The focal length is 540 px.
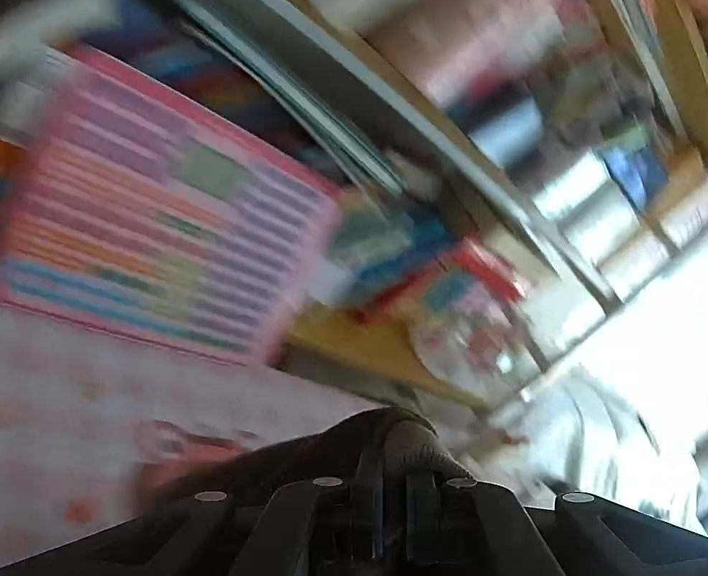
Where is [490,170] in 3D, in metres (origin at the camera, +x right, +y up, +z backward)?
(0.143, 0.126, -0.549)

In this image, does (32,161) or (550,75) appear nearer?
(32,161)

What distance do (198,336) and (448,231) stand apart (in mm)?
359

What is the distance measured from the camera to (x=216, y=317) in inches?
20.66

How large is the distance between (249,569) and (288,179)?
19.12 inches

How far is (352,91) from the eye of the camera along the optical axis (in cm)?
61.2

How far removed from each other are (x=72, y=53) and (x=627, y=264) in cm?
78.4

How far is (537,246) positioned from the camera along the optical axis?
0.798 meters

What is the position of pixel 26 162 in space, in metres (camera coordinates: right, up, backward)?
(-0.270, 0.107, -0.376)

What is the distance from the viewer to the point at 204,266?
500 mm

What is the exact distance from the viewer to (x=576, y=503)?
85 millimetres

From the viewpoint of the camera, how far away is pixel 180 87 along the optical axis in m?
0.453

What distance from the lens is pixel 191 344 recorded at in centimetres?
51.4

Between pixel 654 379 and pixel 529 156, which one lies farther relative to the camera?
pixel 654 379

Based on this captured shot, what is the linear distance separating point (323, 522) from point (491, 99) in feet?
1.628

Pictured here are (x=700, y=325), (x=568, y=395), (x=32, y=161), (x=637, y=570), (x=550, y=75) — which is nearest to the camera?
(x=637, y=570)

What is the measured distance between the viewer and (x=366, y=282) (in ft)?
2.318

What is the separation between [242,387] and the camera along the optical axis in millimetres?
539

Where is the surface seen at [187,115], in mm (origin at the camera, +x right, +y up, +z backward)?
(-147, 152, -440)

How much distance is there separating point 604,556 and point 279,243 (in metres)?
0.500

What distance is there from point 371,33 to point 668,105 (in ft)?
1.509

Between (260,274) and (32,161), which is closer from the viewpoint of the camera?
(32,161)

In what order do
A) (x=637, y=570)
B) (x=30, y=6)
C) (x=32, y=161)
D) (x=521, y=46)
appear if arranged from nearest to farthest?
(x=637, y=570) < (x=30, y=6) < (x=32, y=161) < (x=521, y=46)
